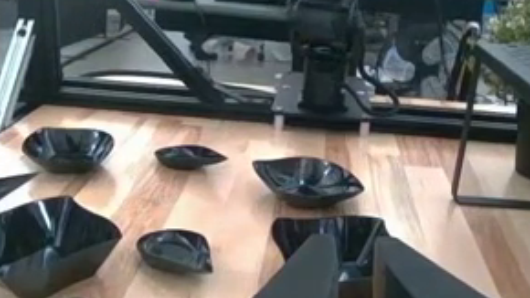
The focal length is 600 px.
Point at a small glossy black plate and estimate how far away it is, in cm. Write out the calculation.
Pixel: (174, 249)
Endpoints: (139, 252), (209, 252)
Apparent span = 209 − 139 = 70 px
Real span ≈ 4.8 cm
Depth = focal length × real span ÷ apparent span = 600 × 4.8 ÷ 70 = 41.1 cm
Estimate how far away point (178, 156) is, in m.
0.566
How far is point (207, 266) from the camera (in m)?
0.398
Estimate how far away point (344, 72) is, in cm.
74.3
